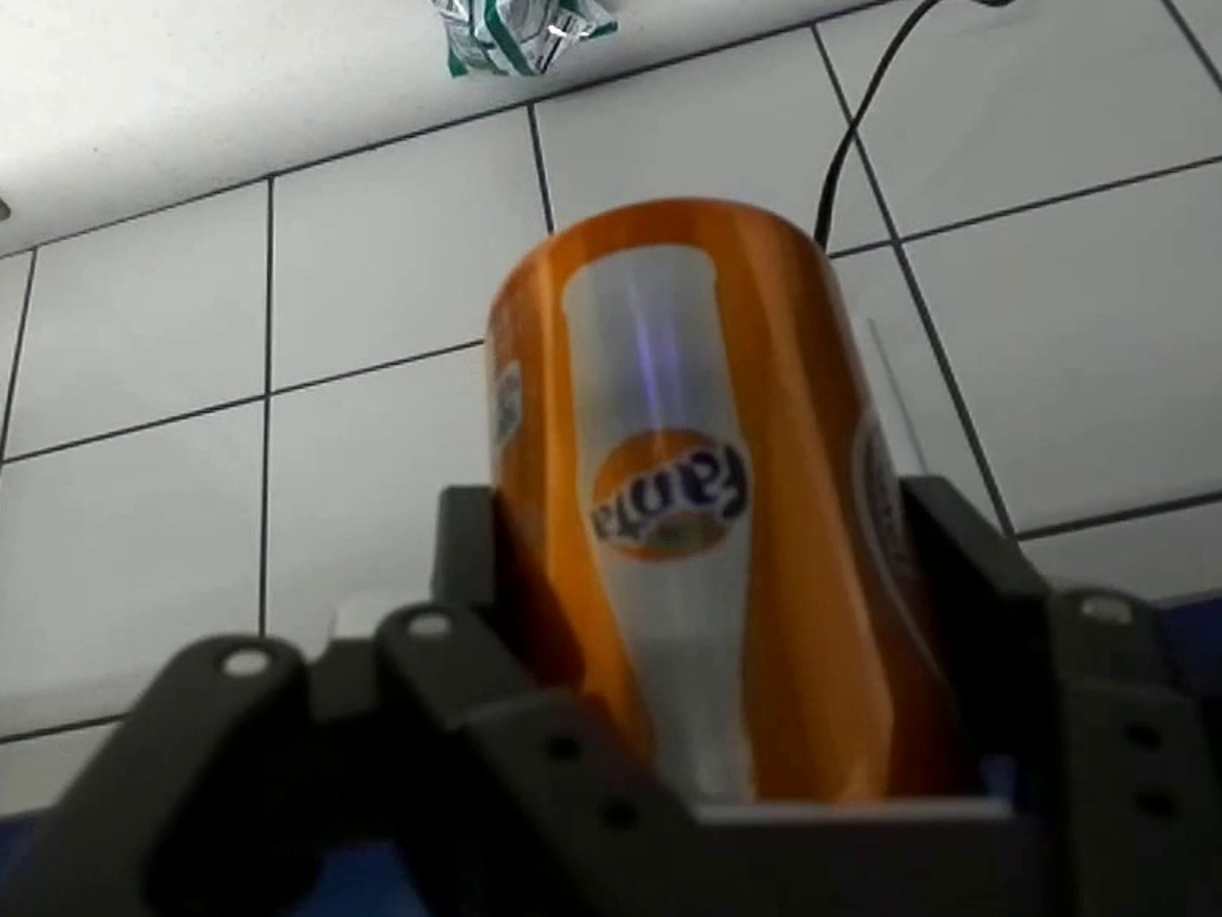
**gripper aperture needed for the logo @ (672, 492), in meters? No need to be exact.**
0.02 metres

